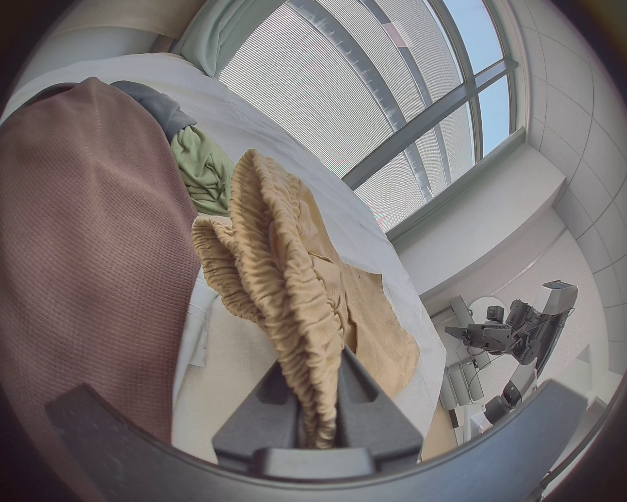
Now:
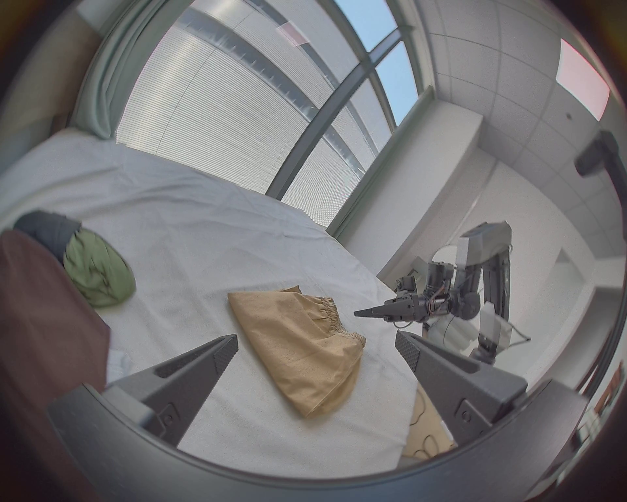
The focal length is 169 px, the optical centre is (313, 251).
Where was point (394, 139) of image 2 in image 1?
[475, 170]
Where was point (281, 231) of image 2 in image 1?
[356, 218]
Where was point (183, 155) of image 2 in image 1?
[279, 117]
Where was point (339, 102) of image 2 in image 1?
[434, 118]
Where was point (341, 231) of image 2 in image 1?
[394, 244]
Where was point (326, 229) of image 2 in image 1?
[386, 236]
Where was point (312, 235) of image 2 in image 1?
[378, 235]
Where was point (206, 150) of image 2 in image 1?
[301, 120]
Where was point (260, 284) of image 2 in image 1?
[347, 257]
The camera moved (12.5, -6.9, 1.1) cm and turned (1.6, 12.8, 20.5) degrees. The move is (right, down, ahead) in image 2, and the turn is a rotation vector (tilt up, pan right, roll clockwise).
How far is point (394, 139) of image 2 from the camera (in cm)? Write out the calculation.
Same point in image 1: (475, 170)
Lens distortion: too large to triangulate
Depth by eye: about 175.4 cm
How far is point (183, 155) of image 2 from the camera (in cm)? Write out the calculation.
Same point in image 1: (279, 117)
Lens distortion: too large to triangulate
Depth by eye: about 81.9 cm
